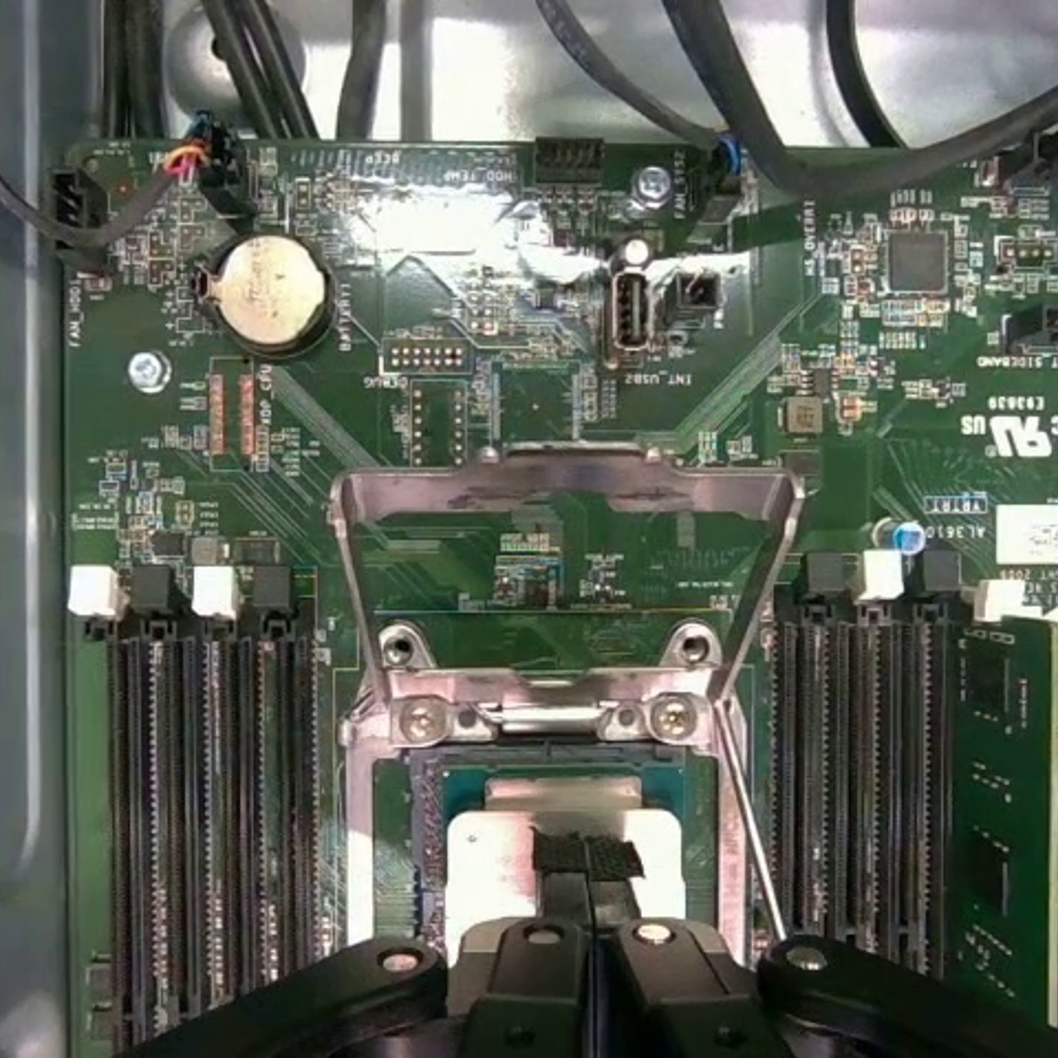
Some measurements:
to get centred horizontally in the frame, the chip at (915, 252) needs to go left.
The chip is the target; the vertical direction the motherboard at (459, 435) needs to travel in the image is up.
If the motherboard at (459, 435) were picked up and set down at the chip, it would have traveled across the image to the right.
